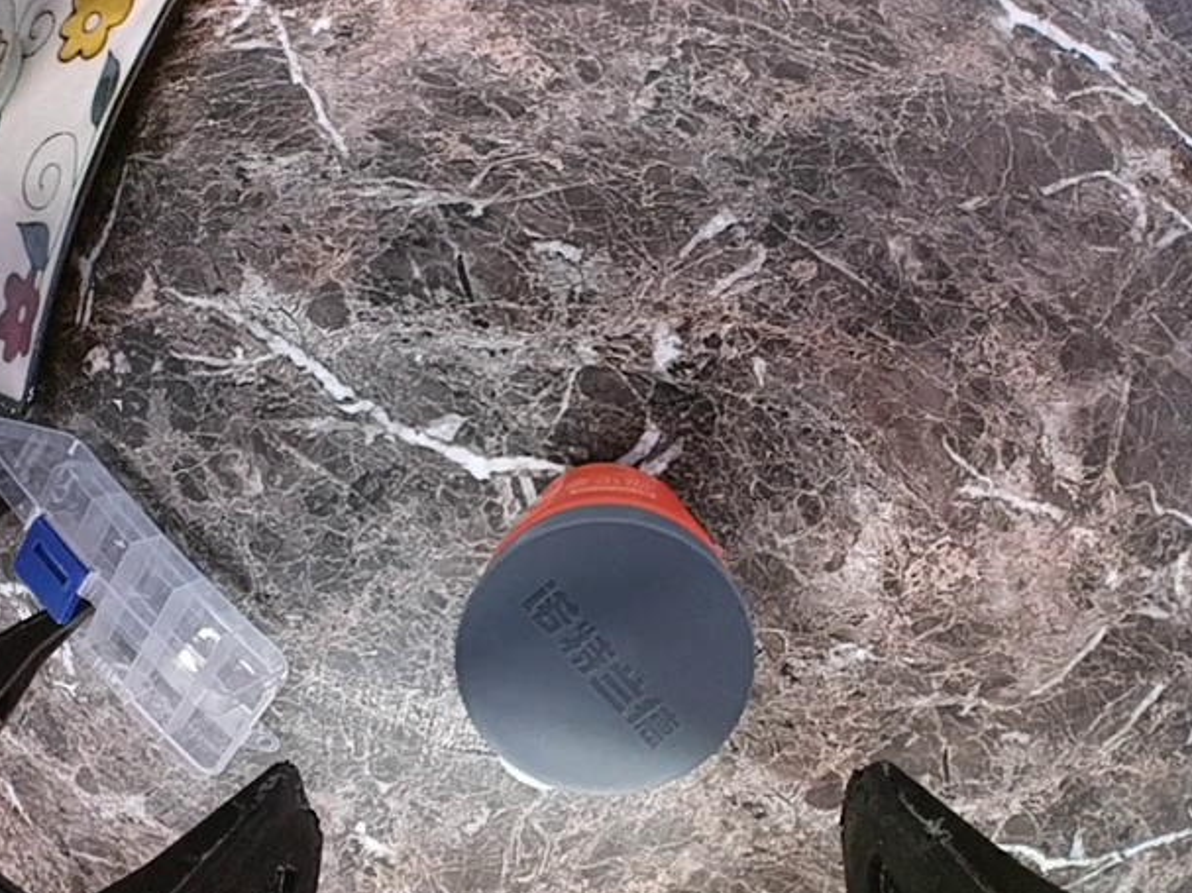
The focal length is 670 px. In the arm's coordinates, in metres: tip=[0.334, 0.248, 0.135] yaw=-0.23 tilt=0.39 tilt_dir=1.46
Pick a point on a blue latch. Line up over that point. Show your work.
Blue latch: pixel (54, 574)
Where the gripper would land: (586, 763)
Error right in the image ~ -0.146 m
Error up in the image ~ 0.022 m
Image right, in the arm's axes = (cos(yaw), sin(yaw)) = (cos(-0.23), sin(-0.23)) = (0.974, -0.228)
Image up, in the arm's axes = (-sin(yaw), cos(yaw)) = (0.228, 0.974)
Move = error right * image right + error up * image up = -0.146 * (0.974, -0.228) + 0.022 * (0.228, 0.974) = (-0.137, 0.055) m
Goal = tip + move = (0.334, 0.248) + (-0.137, 0.055) = (0.197, 0.303) m
Length of the move = sqrt((-0.137)**2 + 0.055**2) = 0.148 m
Lined up to begin with (within 0.02 m)? 0.148 >= 0.02, so no
